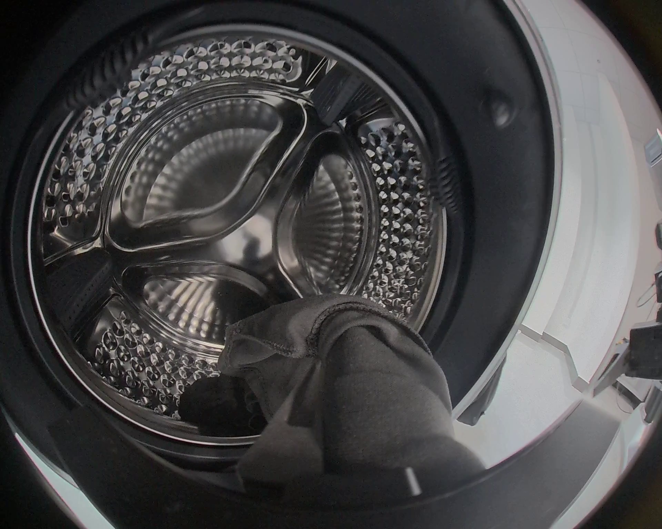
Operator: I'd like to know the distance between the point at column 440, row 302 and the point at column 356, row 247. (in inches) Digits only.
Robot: 10.1
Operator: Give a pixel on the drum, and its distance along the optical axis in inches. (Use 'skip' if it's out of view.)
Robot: column 206, row 172, 8.3 inches
